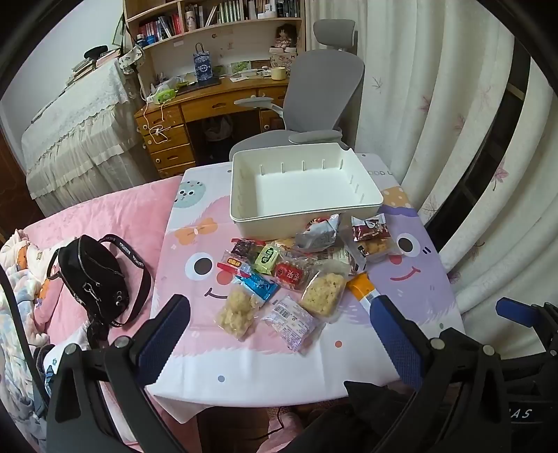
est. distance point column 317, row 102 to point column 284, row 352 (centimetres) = 99.5
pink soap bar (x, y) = Not in view
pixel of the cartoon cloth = column 244, row 370
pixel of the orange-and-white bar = column 362, row 289
